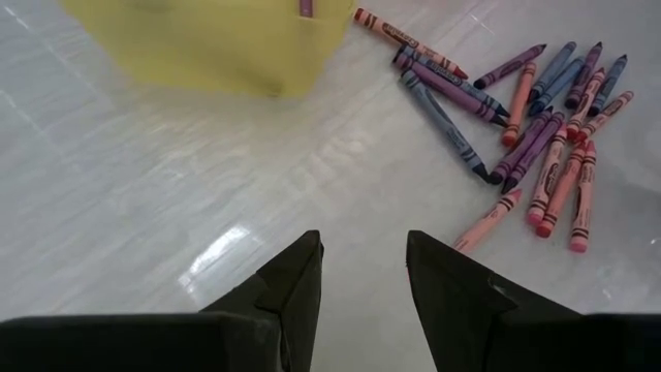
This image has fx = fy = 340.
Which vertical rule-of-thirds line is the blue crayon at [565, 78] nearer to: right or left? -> Right.
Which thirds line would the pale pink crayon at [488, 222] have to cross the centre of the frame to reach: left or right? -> Left.
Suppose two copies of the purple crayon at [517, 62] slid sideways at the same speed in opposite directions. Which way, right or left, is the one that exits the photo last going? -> Left.
